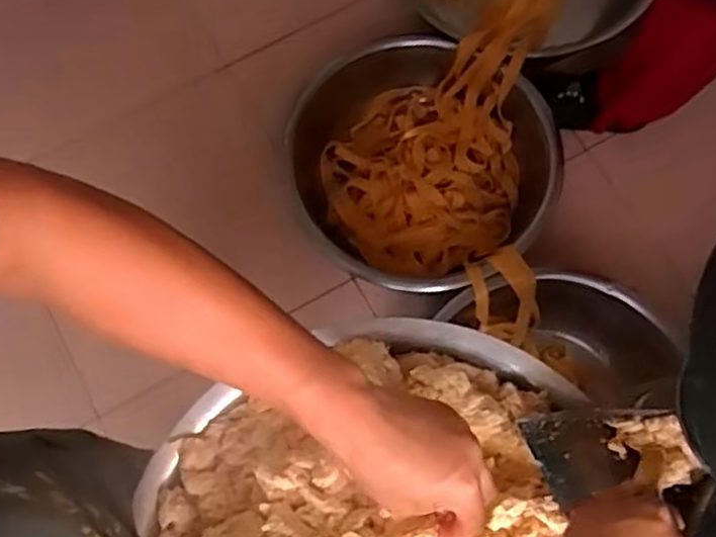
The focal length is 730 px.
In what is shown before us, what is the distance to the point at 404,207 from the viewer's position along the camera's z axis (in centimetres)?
152.7

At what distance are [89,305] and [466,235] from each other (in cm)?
117.8

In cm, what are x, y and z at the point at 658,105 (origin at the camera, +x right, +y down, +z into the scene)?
(58.8, -31.7, 145.6)

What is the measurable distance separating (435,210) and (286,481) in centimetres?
101.8

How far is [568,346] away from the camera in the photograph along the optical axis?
141.4 centimetres

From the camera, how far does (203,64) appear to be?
1.695m

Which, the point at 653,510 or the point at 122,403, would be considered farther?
the point at 122,403

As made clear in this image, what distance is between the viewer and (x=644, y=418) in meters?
0.610

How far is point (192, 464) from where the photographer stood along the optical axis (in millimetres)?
613

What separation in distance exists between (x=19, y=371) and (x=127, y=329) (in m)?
1.175

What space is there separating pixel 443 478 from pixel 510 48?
1246 millimetres

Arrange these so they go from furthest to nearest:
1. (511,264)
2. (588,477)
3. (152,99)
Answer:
(152,99), (511,264), (588,477)

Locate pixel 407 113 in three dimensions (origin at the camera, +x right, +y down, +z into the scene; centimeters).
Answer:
(10.5, -33.1, 159.2)

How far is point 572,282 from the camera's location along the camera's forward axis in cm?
136.3

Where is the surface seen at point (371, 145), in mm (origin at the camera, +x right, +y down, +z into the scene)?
(29, -263, 1585)

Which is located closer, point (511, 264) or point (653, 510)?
point (653, 510)

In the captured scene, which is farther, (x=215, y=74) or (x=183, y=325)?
(x=215, y=74)

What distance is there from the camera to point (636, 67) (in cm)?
140.5

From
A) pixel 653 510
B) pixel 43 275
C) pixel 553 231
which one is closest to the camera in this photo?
pixel 43 275

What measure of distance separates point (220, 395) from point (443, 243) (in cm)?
92.6

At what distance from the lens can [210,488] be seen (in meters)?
0.608

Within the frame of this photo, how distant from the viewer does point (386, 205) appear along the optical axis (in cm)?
153.2

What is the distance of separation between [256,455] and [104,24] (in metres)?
1.419
